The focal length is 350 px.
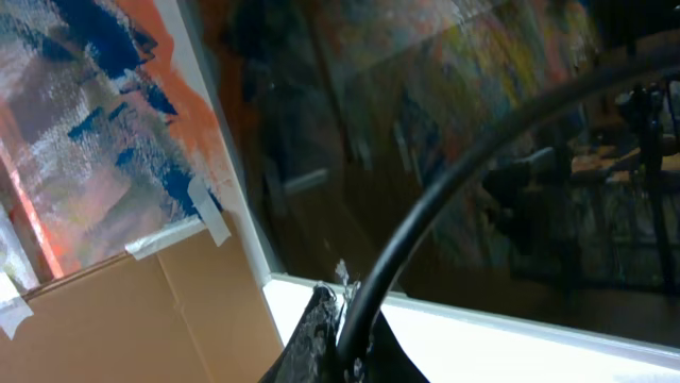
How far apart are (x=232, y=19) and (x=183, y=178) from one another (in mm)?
568

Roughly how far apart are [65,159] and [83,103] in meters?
0.137

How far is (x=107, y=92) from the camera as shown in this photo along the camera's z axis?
83.4 centimetres

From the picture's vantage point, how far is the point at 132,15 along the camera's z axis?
2.861 feet

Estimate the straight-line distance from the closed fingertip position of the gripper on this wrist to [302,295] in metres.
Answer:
0.826

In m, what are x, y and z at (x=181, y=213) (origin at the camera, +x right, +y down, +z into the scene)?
(-0.413, 0.062, 0.913)

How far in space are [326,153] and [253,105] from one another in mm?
313

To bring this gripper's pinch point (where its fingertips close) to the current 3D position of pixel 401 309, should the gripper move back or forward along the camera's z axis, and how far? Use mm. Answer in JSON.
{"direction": "forward", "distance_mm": 543}

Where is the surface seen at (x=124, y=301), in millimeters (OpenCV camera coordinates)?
(-489, 257, 788)

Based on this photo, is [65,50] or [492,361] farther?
[65,50]

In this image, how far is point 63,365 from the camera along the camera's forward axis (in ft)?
2.326

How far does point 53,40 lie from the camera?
77.9 cm

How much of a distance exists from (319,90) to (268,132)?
213 mm

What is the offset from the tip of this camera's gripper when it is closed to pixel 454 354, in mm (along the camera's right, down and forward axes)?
(195, 238, 474)

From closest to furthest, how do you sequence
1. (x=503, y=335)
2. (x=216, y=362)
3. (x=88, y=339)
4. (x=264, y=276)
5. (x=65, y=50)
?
(x=503, y=335)
(x=88, y=339)
(x=65, y=50)
(x=216, y=362)
(x=264, y=276)

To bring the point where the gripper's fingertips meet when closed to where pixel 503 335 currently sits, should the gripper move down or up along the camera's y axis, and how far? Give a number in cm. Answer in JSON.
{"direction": "down", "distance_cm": 17.7}

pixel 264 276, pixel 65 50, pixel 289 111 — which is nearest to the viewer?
pixel 65 50

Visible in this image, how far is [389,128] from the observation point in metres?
0.966

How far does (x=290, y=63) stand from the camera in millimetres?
1143

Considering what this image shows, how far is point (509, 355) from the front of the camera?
0.494 meters

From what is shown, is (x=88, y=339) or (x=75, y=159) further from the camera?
(x=75, y=159)

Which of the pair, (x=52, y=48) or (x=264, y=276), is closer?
(x=52, y=48)

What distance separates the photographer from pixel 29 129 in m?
0.757

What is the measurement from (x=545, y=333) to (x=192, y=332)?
0.795 metres

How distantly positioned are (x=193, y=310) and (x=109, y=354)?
0.195 m

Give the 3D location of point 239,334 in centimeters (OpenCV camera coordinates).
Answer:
(-27.3, 40.6, 96.5)

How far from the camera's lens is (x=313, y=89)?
1116 mm
